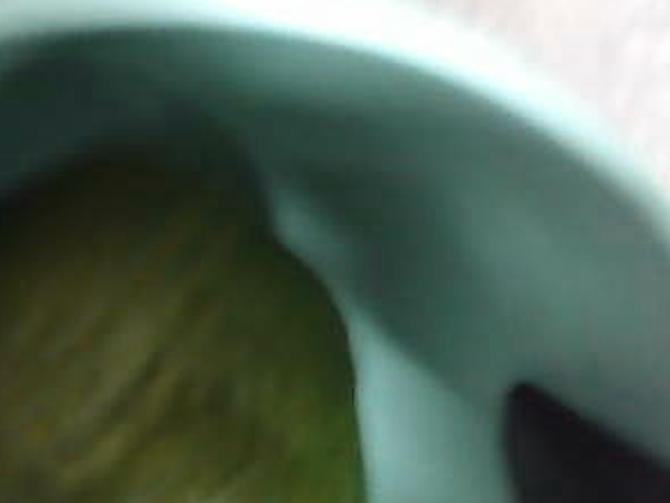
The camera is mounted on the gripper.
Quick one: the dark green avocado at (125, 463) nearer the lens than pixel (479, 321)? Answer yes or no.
yes
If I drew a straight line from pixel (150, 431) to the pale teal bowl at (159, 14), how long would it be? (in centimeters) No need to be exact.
6 cm
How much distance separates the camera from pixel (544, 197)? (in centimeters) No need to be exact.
14 cm
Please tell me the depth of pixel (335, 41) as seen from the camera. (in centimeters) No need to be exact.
13 cm
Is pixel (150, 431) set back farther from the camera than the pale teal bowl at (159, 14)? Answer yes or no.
no
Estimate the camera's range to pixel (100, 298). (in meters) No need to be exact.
0.09 m
